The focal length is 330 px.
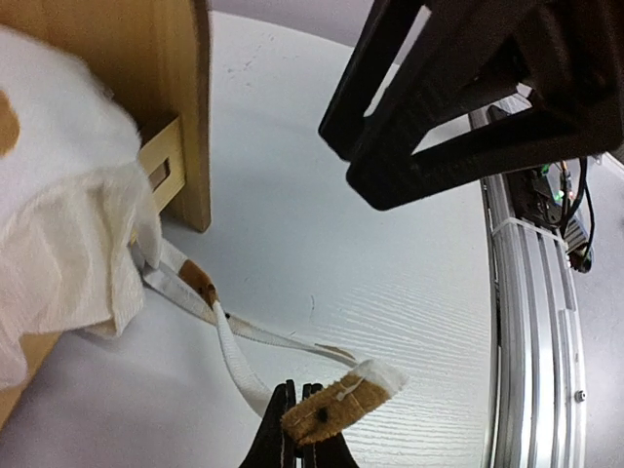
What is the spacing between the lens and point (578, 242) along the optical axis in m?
0.301

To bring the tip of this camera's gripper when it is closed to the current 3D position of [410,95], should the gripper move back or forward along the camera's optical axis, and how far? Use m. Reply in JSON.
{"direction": "back", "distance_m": 0.031}

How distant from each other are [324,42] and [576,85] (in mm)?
434

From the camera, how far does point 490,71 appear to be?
0.094 m

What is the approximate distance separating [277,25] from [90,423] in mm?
502

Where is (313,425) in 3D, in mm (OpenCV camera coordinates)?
(2, 42, 63)

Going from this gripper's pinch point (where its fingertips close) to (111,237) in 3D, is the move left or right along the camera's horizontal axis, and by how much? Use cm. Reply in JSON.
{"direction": "left", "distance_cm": 6.6}

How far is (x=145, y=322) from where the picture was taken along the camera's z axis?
184mm

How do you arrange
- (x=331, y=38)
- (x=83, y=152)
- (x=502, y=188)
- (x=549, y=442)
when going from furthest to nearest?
(x=331, y=38)
(x=502, y=188)
(x=549, y=442)
(x=83, y=152)

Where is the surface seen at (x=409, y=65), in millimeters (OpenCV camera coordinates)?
(22, -34, 62)

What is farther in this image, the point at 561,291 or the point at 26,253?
the point at 561,291

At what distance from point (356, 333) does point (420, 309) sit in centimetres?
5.6

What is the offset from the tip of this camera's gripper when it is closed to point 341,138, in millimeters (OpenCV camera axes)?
(13, -82, 11)

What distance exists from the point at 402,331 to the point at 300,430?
17.1 centimetres

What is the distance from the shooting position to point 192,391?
0.169m

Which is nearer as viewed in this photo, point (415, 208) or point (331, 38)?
point (415, 208)

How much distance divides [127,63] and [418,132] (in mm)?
142

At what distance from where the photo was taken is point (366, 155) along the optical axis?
0.242 feet

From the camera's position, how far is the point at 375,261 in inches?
9.57

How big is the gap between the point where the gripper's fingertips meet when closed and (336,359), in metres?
0.111

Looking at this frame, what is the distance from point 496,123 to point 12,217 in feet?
0.457

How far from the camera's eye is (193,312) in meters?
0.194

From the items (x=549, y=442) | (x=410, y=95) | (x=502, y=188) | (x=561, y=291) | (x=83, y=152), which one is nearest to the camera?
(x=410, y=95)

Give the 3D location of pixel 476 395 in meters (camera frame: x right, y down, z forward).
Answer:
(0.127, 0.122, 0.200)

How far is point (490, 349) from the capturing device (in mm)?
222

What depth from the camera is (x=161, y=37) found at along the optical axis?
11.6 cm
